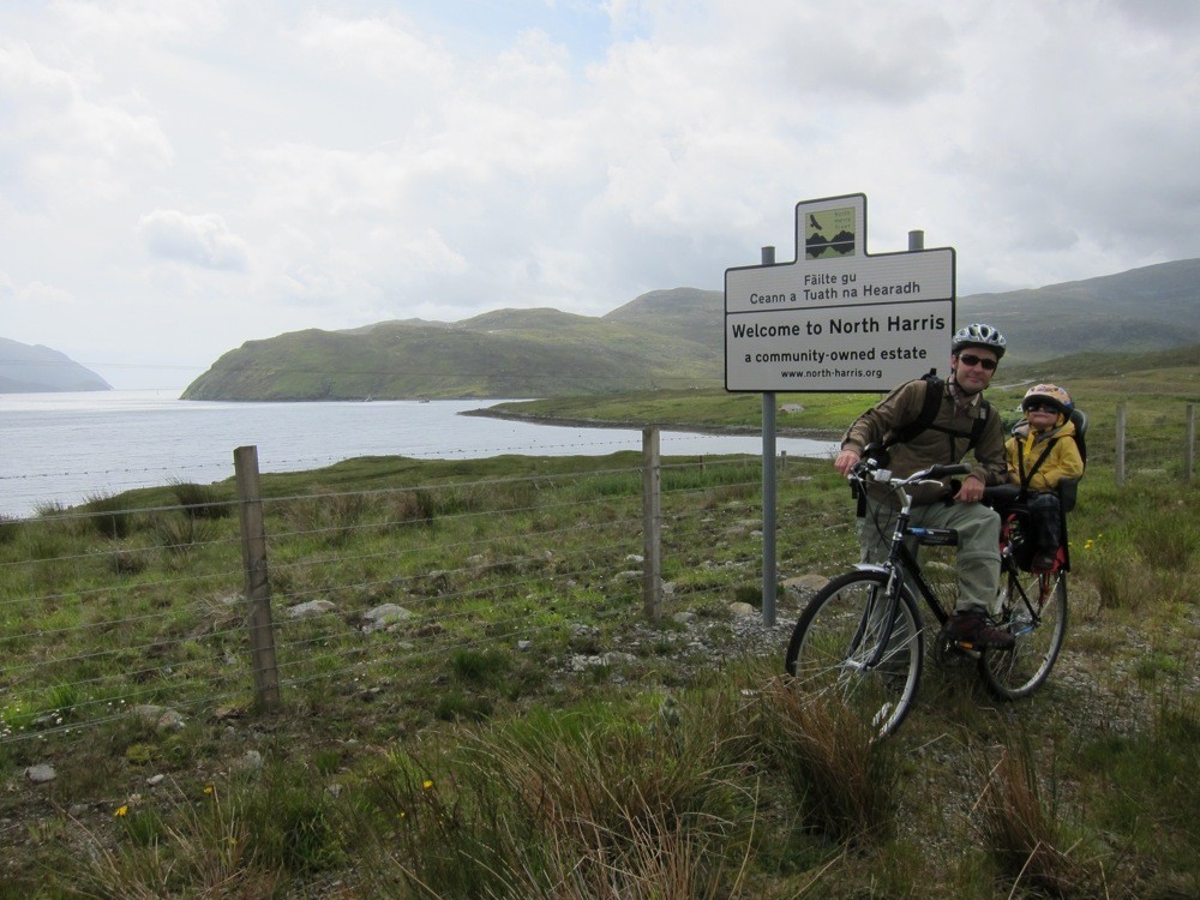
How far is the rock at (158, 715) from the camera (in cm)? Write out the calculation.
Edge pixels: (131, 712), (184, 722)
Physical size ≈ 34.0 cm
Apparent size = √((184 - 131)² + (722 - 712)²) = 54 px
Focal length ≈ 840 px
Distance = focal length · physical size / apparent size = 840 · 34.0 / 54 = 528.9 cm
